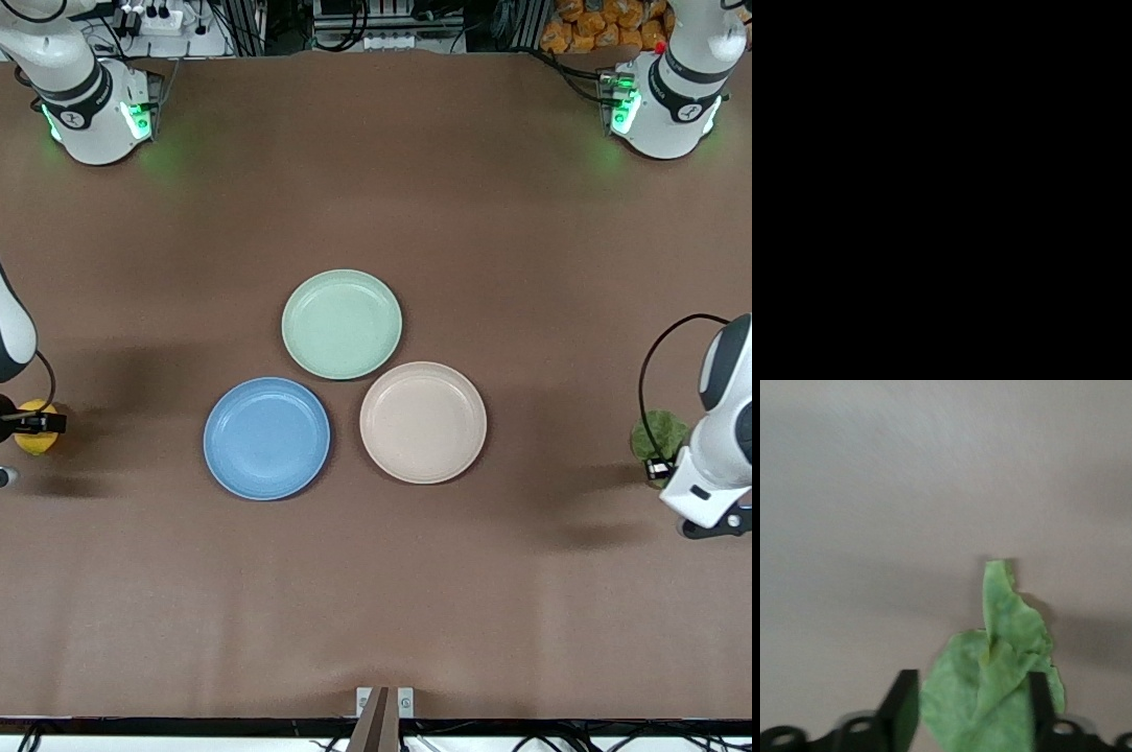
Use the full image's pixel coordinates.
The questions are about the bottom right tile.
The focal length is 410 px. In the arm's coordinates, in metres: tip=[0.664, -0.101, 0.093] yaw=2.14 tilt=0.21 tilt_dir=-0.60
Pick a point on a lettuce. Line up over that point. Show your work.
Lettuce: at (989, 694)
Spot straight below the gripper: (1006, 632)
Offset right in the picture ≈ -0.012 m
Offset up in the picture ≈ -0.043 m
Picture right, in the arm's axes = (cos(yaw), sin(yaw)) = (cos(2.14), sin(2.14)) = (-0.539, 0.842)
Picture up, in the arm's axes = (-sin(yaw), cos(yaw)) = (-0.842, -0.539)
Move = offset right × picture right + offset up × picture up = -0.012 × (-0.539, 0.842) + (-0.043) × (-0.842, -0.539) = (0.043, 0.013) m
Goal = tip + move = (0.664, -0.101) + (0.043, 0.013) = (0.707, -0.088) m
Distance to move = √(0.043² + 0.013²) = 0.045 m
Already lined up (within 0.02 m)? 0.045 ≥ 0.02, so no
